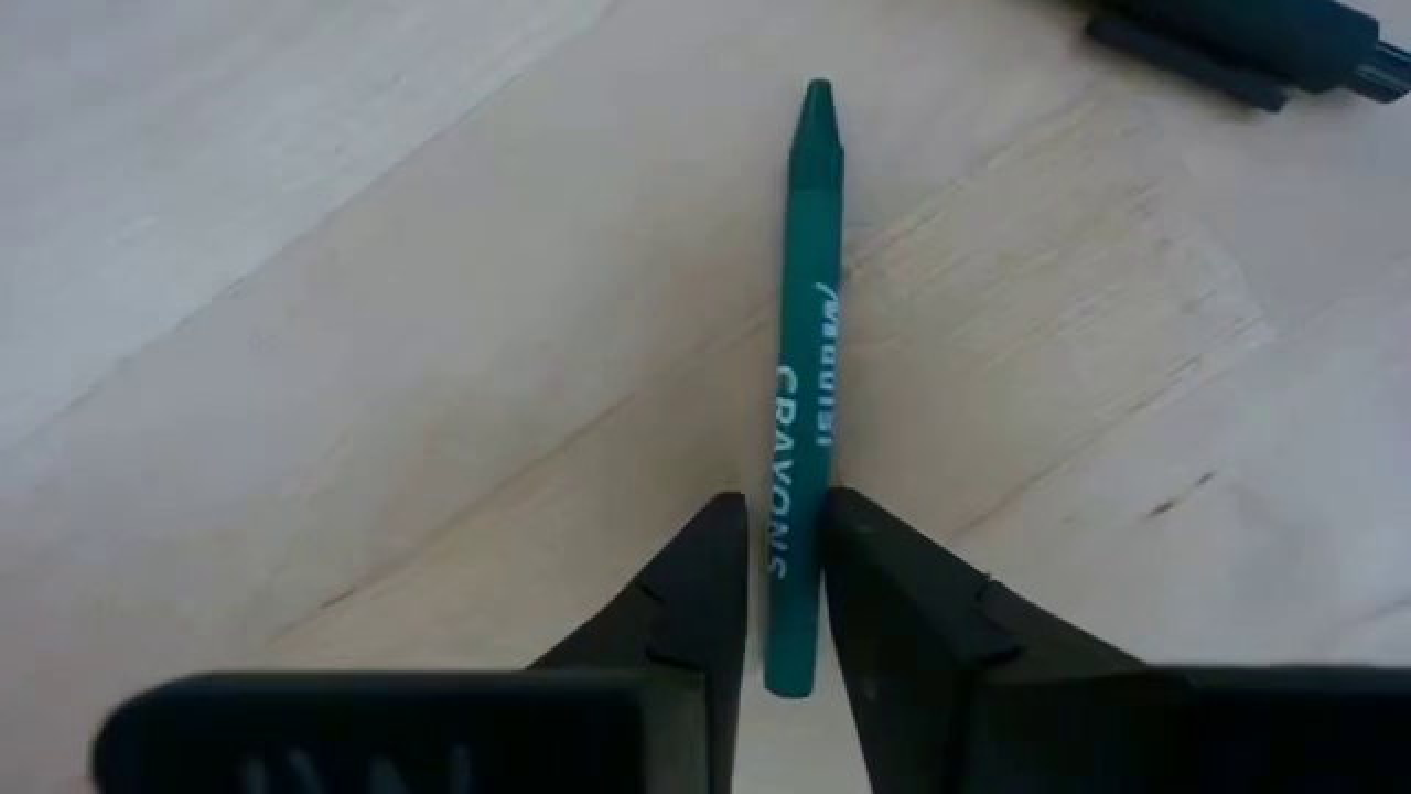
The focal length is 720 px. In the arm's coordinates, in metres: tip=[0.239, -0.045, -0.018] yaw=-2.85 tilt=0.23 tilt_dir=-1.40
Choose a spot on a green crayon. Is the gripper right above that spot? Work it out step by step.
Green crayon: pixel (794, 376)
Where the gripper would land: (777, 528)
Offset right in the image ≈ 0.001 m
Offset up in the image ≈ 0.024 m
Image right, in the arm's axes = (cos(yaw), sin(yaw)) = (cos(-2.85), sin(-2.85)) = (-0.958, -0.287)
Image up, in the arm's axes = (-sin(yaw), cos(yaw)) = (0.287, -0.958)
Move = offset right * image right + offset up * image up = 0.001 * (-0.958, -0.287) + 0.024 * (0.287, -0.958) = (0.006, -0.023) m
New position = tip + move = (0.239, -0.045) + (0.006, -0.023) = (0.245, -0.068) m
Distance to move = sqrt(0.006^2 + (-0.023)^2) = 0.024 m
Lined up (within 0.02 m)? 0.024 >= 0.02, so no
